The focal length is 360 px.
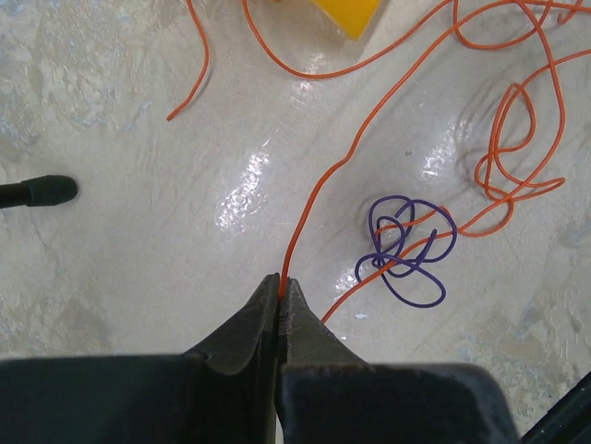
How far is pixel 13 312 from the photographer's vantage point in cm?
25.9

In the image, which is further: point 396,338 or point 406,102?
point 396,338

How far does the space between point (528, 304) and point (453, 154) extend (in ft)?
0.35

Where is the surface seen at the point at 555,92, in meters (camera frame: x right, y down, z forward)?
(0.135, -0.071, 0.189)

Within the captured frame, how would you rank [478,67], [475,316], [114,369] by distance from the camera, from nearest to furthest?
[114,369], [478,67], [475,316]

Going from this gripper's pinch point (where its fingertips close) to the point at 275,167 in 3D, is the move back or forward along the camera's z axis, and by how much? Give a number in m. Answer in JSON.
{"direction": "forward", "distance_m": 0.065}

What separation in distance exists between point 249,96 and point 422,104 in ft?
0.32

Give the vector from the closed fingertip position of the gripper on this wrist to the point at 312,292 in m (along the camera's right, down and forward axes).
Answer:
(0.015, 0.019, 0.084)

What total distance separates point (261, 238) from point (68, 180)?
0.13 m

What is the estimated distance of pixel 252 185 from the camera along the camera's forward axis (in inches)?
8.57

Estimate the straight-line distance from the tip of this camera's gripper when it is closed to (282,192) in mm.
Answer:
82

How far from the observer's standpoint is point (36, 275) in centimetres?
24.9

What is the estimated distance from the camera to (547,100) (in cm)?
19.0

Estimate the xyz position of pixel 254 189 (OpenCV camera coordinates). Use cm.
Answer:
(-2.8, -2.2, 21.8)

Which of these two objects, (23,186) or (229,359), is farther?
(23,186)

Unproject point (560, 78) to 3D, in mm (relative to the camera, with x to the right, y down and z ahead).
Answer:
(136, -77, 187)

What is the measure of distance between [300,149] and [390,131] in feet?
0.17

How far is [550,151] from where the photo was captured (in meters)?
0.20

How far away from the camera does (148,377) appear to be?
33 millimetres

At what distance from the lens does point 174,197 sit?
8.84 inches

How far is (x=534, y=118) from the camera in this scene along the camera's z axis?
19.2 cm

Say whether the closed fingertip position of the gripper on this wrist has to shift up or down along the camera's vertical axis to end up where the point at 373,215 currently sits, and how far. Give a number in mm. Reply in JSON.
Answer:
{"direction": "up", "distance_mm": 30}

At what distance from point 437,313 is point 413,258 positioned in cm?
4.0

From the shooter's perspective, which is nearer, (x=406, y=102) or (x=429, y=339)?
(x=406, y=102)

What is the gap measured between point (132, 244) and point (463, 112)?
0.22 metres

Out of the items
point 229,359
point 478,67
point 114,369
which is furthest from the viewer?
point 478,67

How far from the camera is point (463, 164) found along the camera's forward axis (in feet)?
0.67
